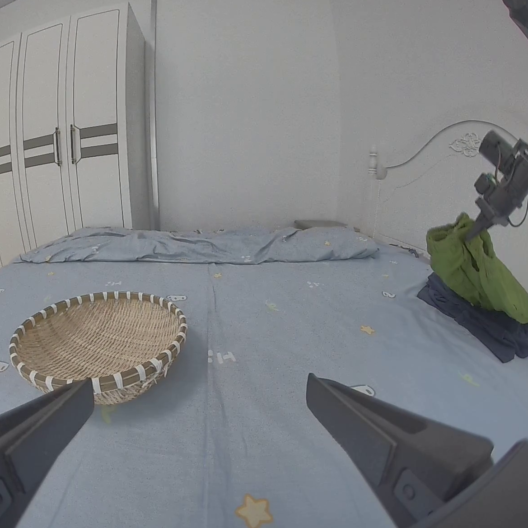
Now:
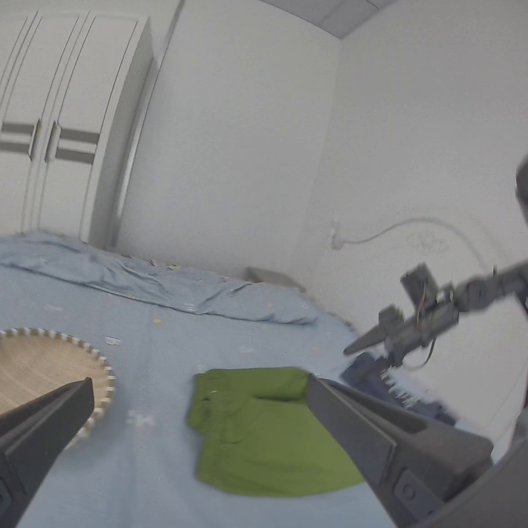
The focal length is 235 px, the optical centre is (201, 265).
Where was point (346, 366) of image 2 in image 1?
[420, 286]
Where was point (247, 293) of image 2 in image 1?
[301, 237]
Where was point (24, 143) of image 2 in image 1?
[49, 153]
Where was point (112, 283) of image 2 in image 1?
[164, 253]
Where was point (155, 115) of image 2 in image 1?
[164, 95]
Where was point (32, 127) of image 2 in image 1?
[51, 136]
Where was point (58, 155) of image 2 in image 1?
[83, 155]
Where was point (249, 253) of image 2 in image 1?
[293, 205]
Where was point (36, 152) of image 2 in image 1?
[62, 158]
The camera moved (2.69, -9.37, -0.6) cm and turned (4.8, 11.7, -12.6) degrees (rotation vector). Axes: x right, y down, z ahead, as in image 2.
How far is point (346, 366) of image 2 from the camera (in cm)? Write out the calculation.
Match in image 1: (420, 286)
Lens distortion: too large to triangulate
Estimated depth ≈ 72.7 cm
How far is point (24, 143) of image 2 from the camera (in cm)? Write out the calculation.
Match in image 1: (49, 153)
Lens distortion: too large to triangulate
Estimated depth ≈ 109.1 cm
